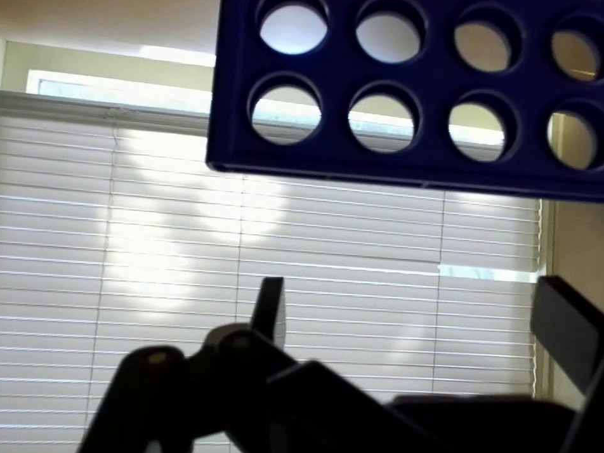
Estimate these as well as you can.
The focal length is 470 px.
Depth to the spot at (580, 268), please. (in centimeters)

About 78.6 cm

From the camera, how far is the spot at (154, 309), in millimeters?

About 714 mm

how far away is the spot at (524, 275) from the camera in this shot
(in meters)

About 0.784 m

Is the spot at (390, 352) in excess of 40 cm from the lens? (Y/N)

Y

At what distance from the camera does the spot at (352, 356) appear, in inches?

About 29.3 in

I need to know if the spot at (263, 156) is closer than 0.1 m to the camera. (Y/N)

N

